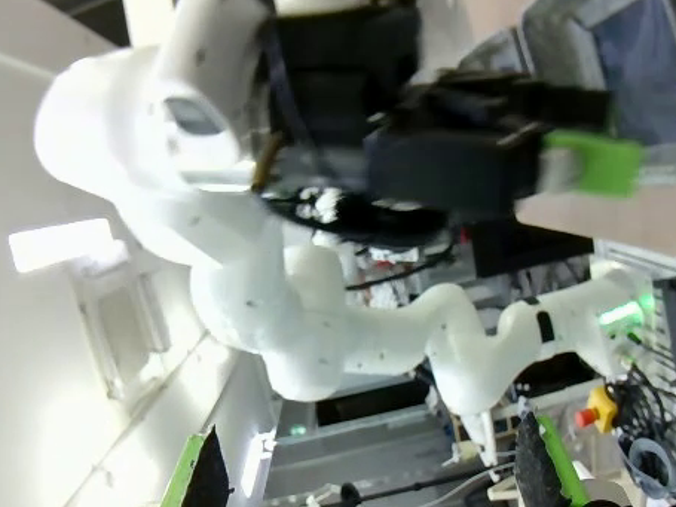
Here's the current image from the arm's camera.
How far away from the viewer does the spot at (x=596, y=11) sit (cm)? 54.2
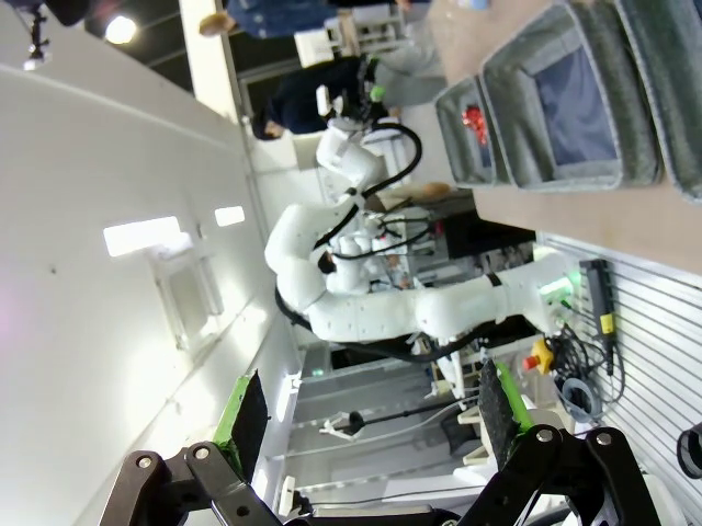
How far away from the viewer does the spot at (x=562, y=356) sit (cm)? 97.2
